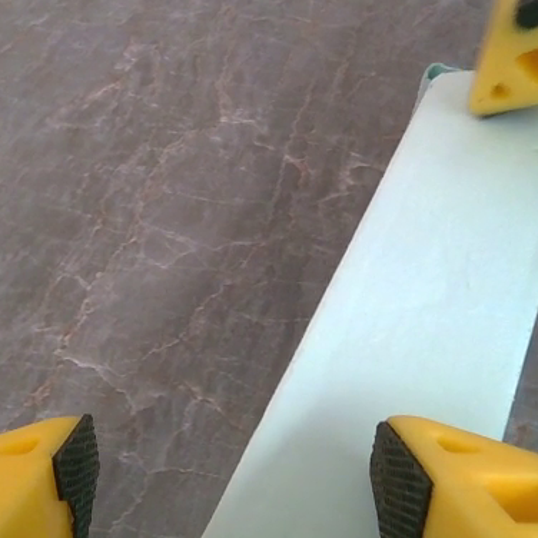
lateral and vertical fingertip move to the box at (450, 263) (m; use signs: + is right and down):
0.05, -0.01
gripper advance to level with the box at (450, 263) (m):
0.04
